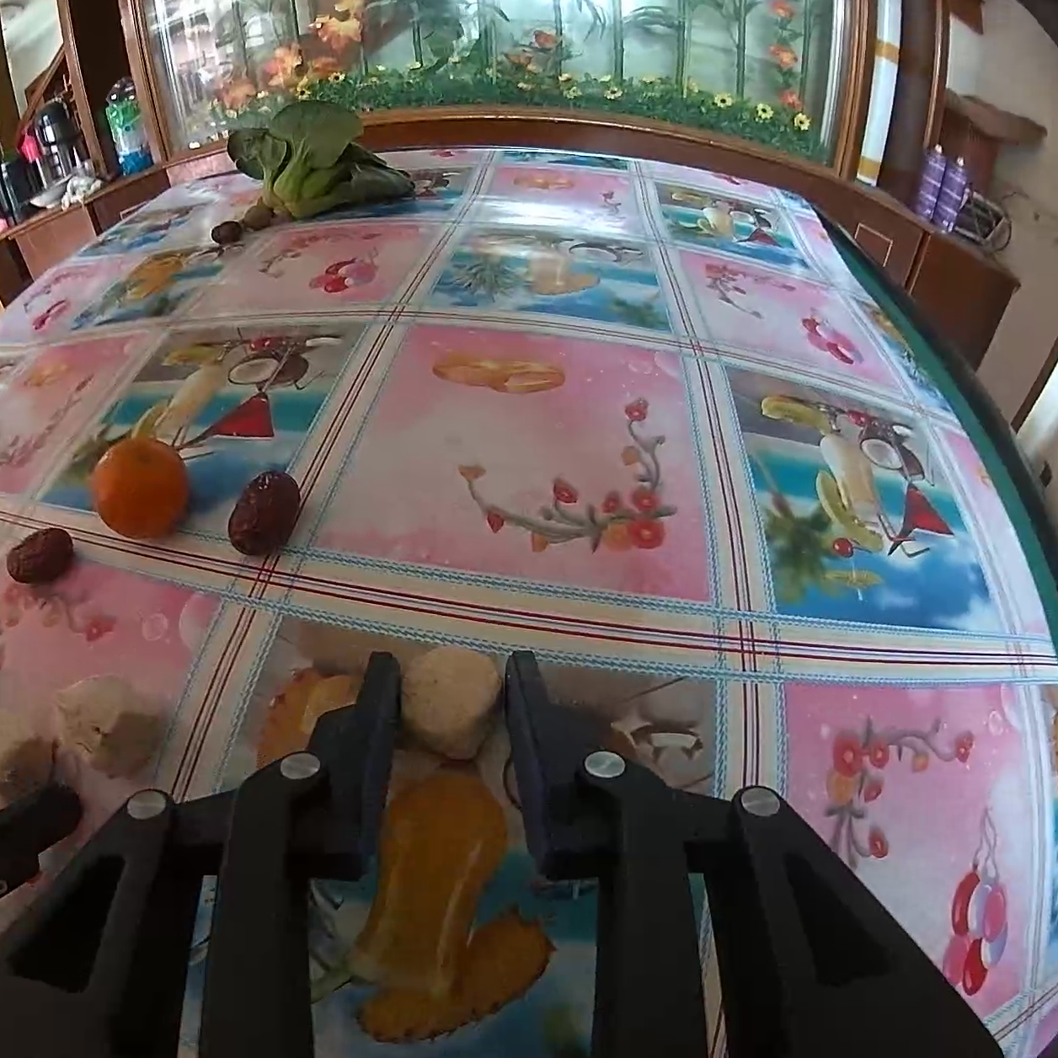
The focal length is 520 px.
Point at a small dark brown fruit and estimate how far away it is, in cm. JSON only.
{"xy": [263, 520], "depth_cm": 14.9}
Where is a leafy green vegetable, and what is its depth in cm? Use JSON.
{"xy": [310, 166], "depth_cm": 32.5}
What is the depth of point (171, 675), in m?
0.132
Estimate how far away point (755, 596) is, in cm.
13.8
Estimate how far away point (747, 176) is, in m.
0.848
